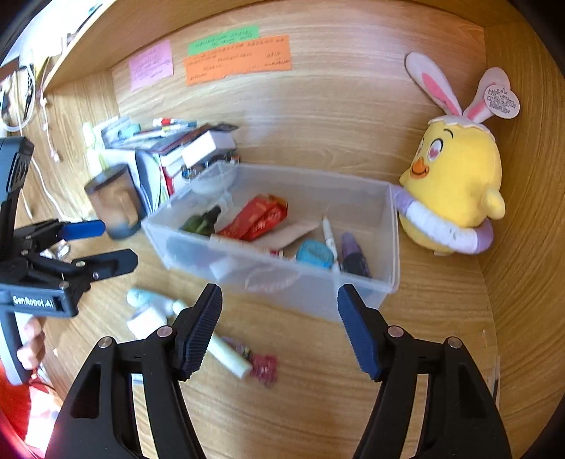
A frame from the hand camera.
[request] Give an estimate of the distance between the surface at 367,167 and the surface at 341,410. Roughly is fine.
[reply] 0.35 m
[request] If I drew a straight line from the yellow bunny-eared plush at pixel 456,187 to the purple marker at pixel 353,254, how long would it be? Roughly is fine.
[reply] 0.14 m
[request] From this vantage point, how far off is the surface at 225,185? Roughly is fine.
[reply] 0.35 m
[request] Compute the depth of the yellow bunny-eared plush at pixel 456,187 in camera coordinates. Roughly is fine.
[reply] 0.17 m
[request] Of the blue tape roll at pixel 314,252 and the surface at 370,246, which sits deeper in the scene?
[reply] the surface at 370,246
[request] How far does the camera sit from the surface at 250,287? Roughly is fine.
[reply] 0.22 m
